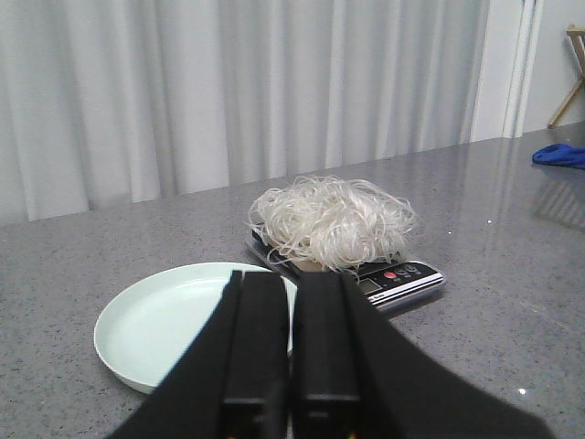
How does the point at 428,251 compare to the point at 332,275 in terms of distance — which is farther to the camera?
the point at 428,251

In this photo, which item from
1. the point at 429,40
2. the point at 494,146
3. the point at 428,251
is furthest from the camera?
the point at 494,146

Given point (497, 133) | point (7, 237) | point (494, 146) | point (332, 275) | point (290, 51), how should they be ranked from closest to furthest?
point (332, 275) → point (7, 237) → point (290, 51) → point (494, 146) → point (497, 133)

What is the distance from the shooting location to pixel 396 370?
0.072 meters

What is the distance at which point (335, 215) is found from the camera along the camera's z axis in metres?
0.451

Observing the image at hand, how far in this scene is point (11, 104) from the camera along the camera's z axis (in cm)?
59.5

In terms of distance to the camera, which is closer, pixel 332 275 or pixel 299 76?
pixel 332 275

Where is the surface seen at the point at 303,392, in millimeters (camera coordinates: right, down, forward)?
(2, 32, 75)

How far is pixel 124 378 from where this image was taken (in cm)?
33.1

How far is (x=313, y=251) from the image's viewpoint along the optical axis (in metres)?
0.440

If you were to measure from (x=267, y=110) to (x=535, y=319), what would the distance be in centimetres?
55.0

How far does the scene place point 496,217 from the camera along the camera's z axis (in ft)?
2.176

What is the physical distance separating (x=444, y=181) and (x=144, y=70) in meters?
0.550

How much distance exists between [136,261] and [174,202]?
20.6cm

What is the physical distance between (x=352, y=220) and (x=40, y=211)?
1.594 ft

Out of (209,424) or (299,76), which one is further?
(299,76)

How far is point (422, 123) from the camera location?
1.026 meters

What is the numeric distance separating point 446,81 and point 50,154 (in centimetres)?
83.3

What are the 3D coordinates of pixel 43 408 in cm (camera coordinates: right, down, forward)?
(-18.1, 15.2, 32.7)

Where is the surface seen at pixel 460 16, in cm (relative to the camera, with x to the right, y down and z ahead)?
(36.9, -40.3, 100.1)

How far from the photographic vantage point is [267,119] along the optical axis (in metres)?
0.820

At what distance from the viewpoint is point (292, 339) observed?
3.86 inches

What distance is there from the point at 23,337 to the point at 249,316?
0.403m
